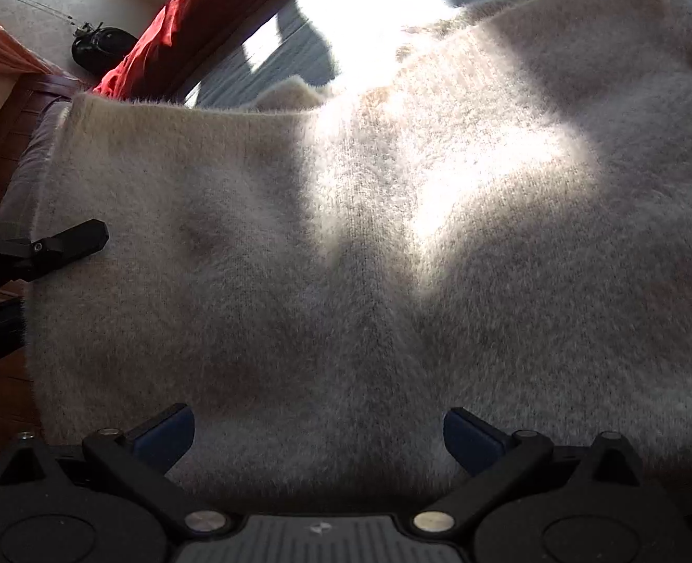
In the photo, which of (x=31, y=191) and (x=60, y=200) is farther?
(x=31, y=191)

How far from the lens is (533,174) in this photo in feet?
0.517

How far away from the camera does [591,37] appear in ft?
0.465

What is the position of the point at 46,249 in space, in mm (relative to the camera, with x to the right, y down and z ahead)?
(-151, -21, 154)

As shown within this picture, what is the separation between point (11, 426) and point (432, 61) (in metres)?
1.278

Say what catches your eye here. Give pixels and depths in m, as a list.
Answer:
- fuzzy cream sweater (386, 253): 0.195 m

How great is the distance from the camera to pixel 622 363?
114 millimetres

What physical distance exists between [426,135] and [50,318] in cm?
23.5

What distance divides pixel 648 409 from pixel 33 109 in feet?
5.982

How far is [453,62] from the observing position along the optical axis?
202 mm

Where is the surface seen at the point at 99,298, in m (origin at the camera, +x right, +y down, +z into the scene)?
(-0.136, 0.006, 0.183)

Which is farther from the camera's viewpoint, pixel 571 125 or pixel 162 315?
pixel 162 315

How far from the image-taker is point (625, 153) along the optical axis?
12.9 cm

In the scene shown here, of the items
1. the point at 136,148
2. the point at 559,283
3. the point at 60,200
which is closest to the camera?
the point at 559,283

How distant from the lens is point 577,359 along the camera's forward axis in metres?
0.126

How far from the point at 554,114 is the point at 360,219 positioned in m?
0.118

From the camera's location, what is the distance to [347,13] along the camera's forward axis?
0.383 m

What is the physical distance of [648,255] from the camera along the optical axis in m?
0.115
